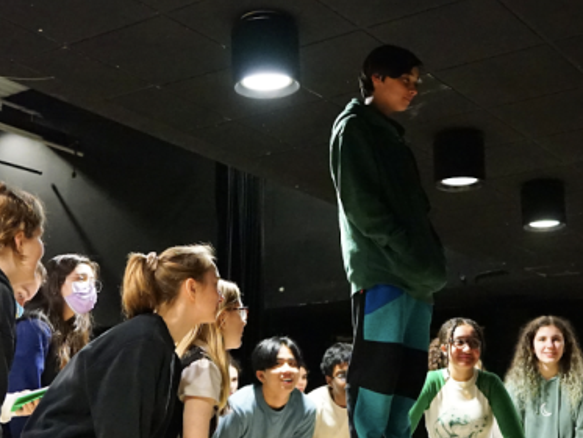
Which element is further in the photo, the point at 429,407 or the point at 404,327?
the point at 429,407

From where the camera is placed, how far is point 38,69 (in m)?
4.97

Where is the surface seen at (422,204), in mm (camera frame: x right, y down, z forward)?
(413, -45, 3047)

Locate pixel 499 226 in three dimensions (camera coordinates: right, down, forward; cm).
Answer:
(179, 6, 833)

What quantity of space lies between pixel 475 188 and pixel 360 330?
4329mm

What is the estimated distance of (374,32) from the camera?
15.0ft

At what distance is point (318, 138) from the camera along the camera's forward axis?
6160 mm

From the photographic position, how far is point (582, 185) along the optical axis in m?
7.09

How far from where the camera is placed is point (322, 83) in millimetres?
5258

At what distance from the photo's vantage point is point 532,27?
453 centimetres

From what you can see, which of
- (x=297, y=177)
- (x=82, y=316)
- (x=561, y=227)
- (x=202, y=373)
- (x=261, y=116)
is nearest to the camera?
(x=202, y=373)

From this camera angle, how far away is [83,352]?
2.32 m

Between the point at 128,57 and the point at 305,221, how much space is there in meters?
5.59

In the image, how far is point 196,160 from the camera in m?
9.93

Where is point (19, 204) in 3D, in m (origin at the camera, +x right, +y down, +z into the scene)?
(-0.62, -0.03, 2.26)

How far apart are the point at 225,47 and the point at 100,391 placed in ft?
9.17

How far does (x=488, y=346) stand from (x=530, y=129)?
7.27 metres

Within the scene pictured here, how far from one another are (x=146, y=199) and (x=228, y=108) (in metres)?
4.70

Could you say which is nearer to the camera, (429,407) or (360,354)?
(360,354)

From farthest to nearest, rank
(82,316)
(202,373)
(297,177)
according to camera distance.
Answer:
(297,177), (82,316), (202,373)

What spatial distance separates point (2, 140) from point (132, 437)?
28.6 feet

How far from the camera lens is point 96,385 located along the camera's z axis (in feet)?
7.43

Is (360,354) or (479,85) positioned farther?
(479,85)
